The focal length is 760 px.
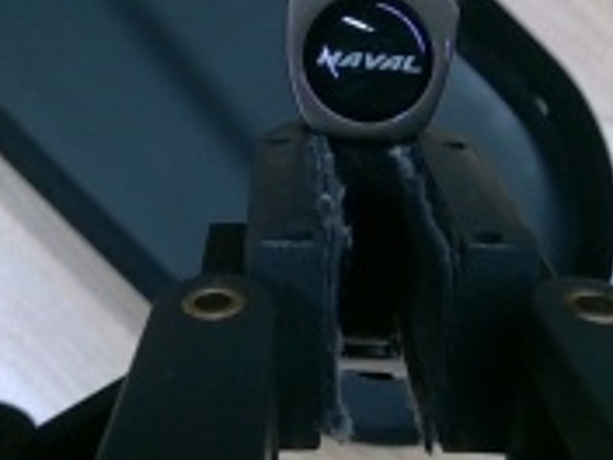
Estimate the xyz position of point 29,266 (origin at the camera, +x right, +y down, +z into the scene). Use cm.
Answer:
(-9.7, 1.3, 26.6)

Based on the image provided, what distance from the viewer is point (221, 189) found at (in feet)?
0.891

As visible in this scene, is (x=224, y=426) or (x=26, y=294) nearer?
(x=224, y=426)

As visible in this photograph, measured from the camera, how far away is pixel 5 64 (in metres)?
0.270

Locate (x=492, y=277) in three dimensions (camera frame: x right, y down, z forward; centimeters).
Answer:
(1.8, 0.4, 7.4)

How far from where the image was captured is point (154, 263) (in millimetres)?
268

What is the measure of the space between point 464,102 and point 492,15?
3.5 centimetres

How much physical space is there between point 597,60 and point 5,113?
8.82 inches

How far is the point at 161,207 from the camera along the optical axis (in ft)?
0.885

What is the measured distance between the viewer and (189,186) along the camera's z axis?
271 mm

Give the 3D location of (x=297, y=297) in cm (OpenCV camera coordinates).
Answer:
(-0.1, 0.7, 7.6)

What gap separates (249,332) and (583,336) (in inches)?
1.16

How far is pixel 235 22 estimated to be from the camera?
0.277 meters

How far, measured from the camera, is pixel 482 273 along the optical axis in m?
0.074

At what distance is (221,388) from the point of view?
0.061 m

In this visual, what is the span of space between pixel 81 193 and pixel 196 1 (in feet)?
0.271

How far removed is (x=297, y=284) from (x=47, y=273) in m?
0.211

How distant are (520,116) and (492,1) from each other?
1.86 inches

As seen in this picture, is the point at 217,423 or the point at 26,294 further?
the point at 26,294

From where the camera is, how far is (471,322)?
7.6 cm
